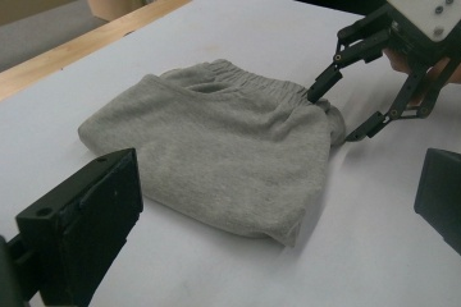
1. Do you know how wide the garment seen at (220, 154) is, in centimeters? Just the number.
20.4
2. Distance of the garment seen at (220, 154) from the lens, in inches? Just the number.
9.9
